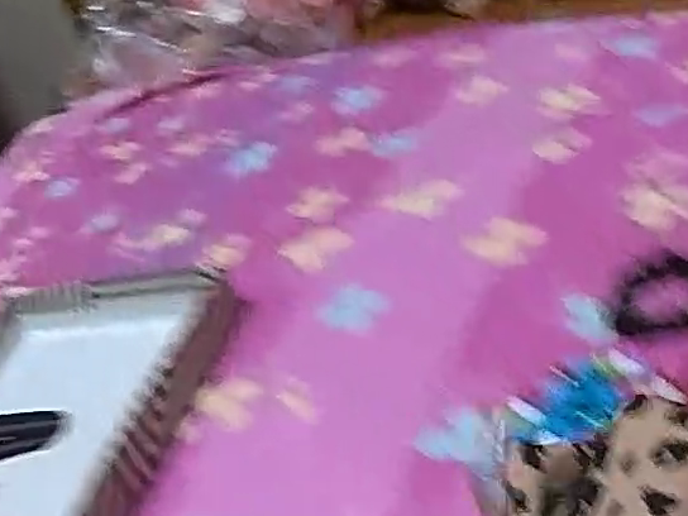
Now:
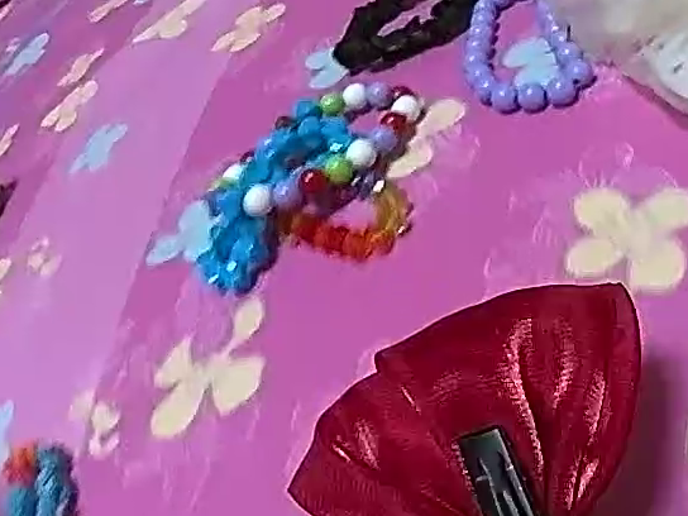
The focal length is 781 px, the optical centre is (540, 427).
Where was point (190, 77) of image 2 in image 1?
[446, 271]
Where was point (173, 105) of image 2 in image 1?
[434, 296]
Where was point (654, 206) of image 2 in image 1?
out of view
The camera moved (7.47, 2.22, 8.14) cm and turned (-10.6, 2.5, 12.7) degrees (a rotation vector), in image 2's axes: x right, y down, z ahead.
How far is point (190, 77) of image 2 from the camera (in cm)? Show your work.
Match in image 1: (446, 271)
Lens distortion: too large to triangulate
Depth ≈ 32.8 cm
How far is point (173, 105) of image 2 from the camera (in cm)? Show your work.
Match in image 1: (434, 296)
Lens distortion: too large to triangulate
Depth ≈ 31.8 cm
